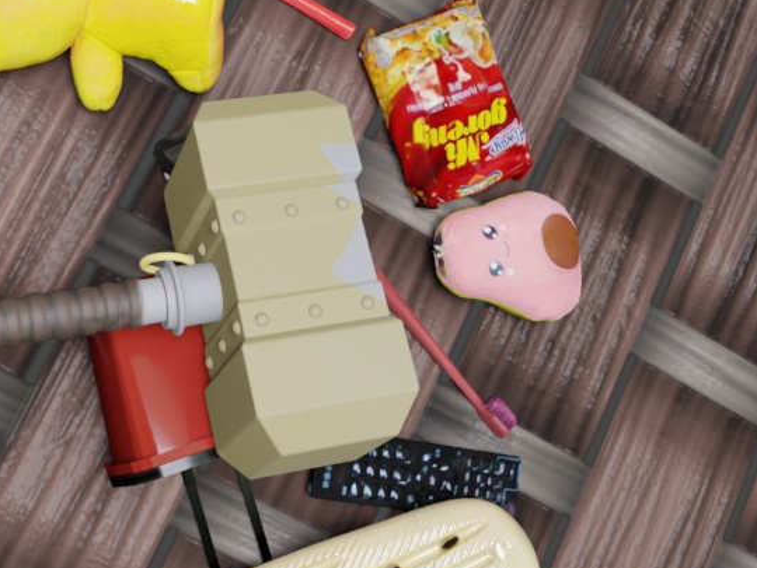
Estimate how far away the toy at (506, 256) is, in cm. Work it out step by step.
Edge pixels: (431, 254), (581, 254)
True span parallel to the image plane ≈ 10.1 cm
Apparent span = 581 − 431 = 150 px
Focal length ≈ 1290 px
Depth = focal length × true span / apparent span = 1290 × 10.1 / 150 = 86.9 cm
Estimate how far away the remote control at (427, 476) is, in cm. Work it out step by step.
Edge pixels: (309, 472), (515, 501)
True span parallel to the image plane ≈ 13.9 cm
Apparent span = √((515 − 309)² + (501 − 472)²) = 208 px
Depth = focal length × true span / apparent span = 1290 × 13.9 / 208 = 86.2 cm
